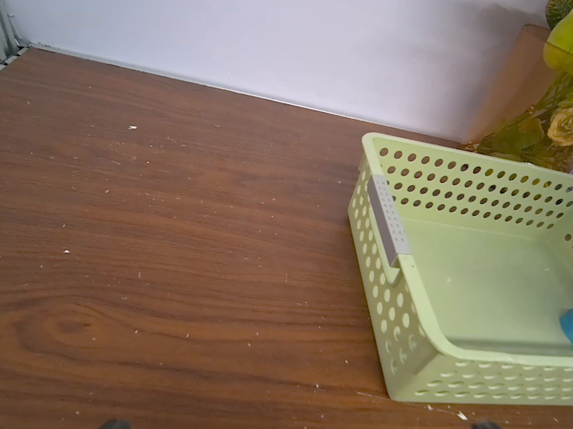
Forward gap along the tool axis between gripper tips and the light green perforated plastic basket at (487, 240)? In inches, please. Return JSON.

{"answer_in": 11.1}

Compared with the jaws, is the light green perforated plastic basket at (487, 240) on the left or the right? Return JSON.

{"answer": "right"}

